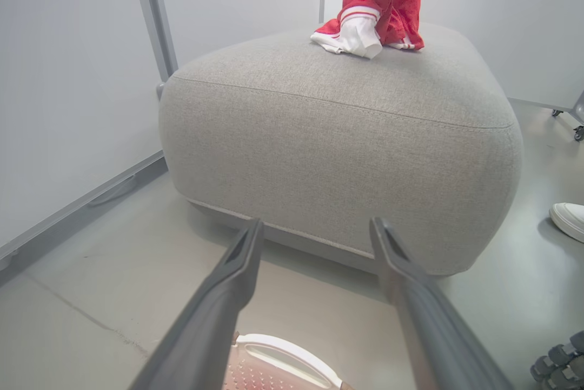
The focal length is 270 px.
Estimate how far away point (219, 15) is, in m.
0.755
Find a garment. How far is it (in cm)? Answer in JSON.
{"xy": [376, 23], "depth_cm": 36.6}
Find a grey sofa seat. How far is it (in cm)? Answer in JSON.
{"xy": [320, 140], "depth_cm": 31.4}
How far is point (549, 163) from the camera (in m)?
0.857
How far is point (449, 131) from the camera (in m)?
0.278
